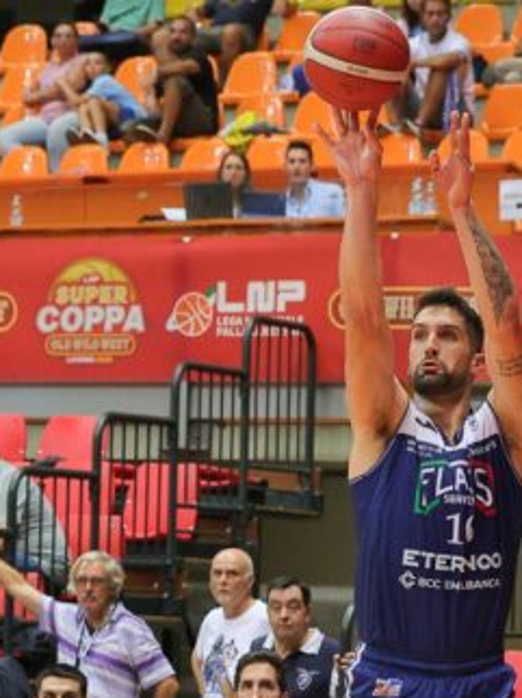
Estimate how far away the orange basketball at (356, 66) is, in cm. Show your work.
Endpoints: (355, 5), (355, 113)
Actual size: about 29.9 cm
Size in pixels = 113 - 5 = 108 px
Focal length: about 2380 px
Depth = focal length * actual size / size in pixels = 2380 * 29.9 / 108 = 658.9 cm
